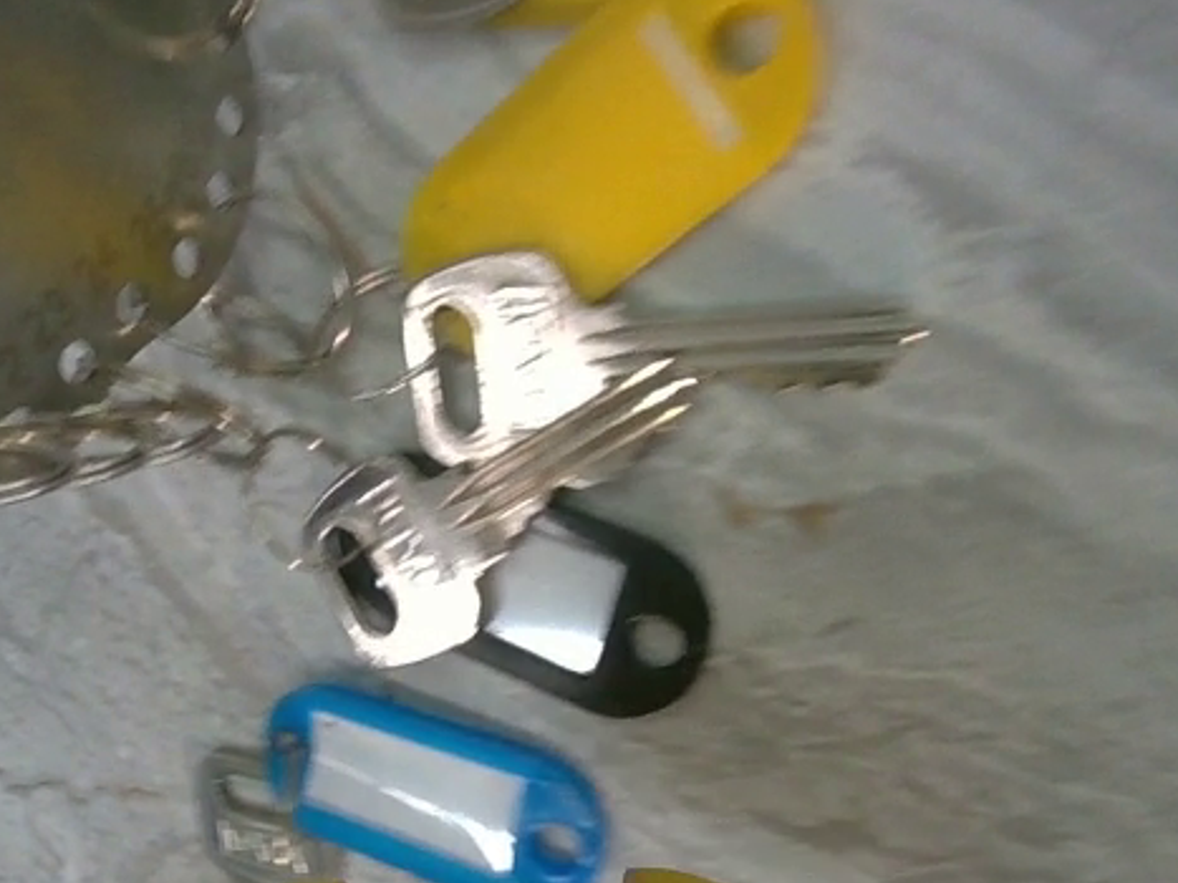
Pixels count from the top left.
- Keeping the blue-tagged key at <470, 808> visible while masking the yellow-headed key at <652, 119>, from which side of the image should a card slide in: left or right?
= right
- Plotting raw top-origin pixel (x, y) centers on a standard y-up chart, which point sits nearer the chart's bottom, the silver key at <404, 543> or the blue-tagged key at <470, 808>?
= the silver key
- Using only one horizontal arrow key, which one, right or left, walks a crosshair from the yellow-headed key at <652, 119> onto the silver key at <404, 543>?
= left
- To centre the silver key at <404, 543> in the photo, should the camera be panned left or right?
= left
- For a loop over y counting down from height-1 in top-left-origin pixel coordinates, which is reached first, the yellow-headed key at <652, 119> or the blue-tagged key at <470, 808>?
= the blue-tagged key
